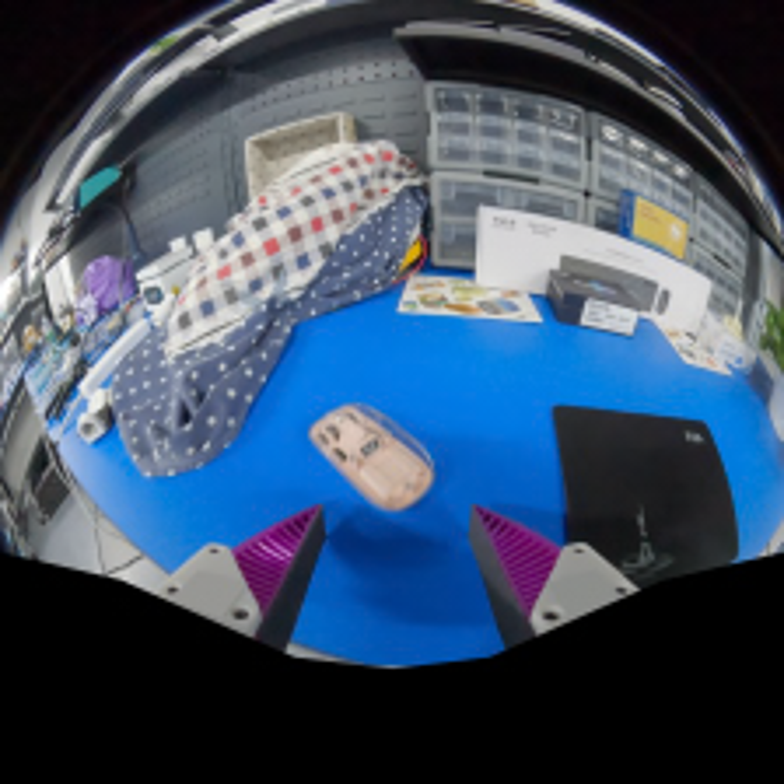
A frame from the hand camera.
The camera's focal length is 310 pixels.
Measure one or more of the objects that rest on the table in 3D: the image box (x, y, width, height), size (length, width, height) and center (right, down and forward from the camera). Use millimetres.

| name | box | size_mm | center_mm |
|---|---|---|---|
| beige computer mouse | [308, 406, 126, 105] | [106, 65, 22] | [-13, 44, 238] |

